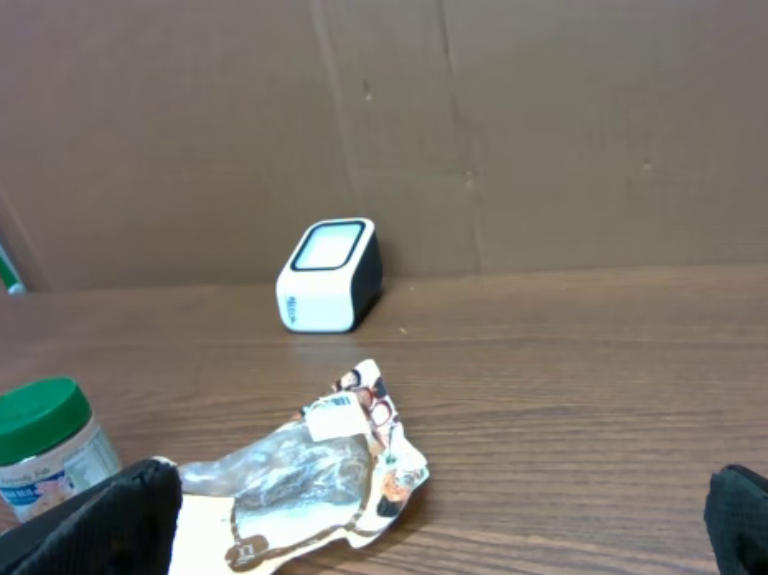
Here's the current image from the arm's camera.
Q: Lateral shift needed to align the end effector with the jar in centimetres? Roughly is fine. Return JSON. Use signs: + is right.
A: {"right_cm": -27}
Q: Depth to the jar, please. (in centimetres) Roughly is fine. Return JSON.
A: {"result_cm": 34}
